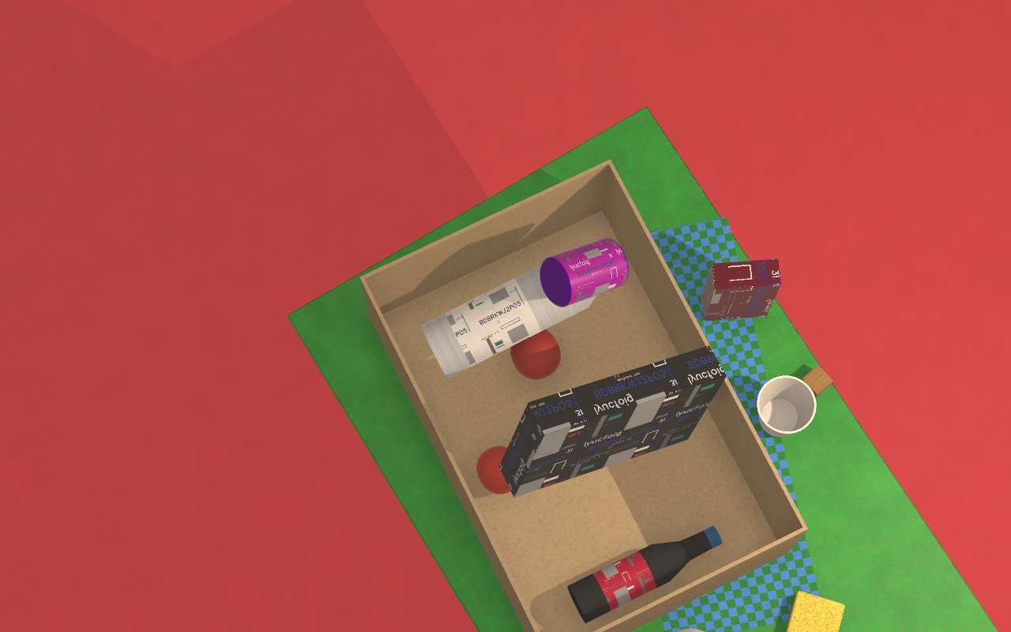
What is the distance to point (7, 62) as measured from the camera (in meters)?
4.000

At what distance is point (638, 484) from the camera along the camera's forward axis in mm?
3127

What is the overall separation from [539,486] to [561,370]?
0.815 ft

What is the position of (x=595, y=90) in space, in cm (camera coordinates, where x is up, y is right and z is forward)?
(42.8, 17.0, 398.5)

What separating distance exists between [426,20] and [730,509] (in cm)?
133.4

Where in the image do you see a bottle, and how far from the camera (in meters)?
[637,573], 3.032 meters

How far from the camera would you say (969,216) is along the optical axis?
391.9 cm

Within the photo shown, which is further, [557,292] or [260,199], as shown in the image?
[260,199]

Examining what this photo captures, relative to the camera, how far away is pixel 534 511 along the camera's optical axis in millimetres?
3116

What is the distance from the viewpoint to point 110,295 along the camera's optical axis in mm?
3880

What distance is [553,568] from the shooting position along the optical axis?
309.4cm

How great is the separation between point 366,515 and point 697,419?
3.049 ft

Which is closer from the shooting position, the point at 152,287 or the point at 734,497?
the point at 734,497

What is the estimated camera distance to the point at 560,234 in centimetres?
322.8

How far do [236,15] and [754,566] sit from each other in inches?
63.76

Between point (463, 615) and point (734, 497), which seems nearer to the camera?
point (734, 497)

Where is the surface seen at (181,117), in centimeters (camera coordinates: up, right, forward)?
(37.6, -61.3, 397.1)

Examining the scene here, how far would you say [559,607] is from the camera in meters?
3.079
